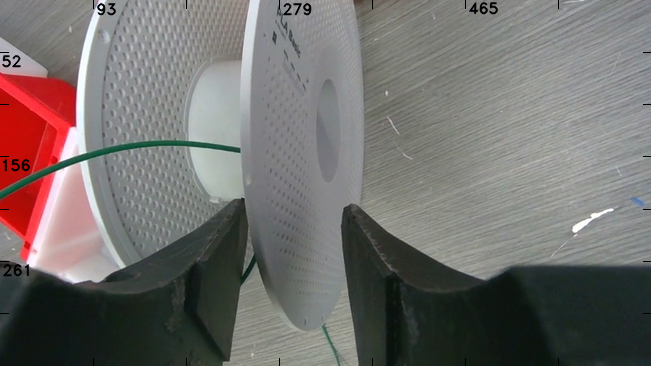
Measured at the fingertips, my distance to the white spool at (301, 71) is 0.056 meters.
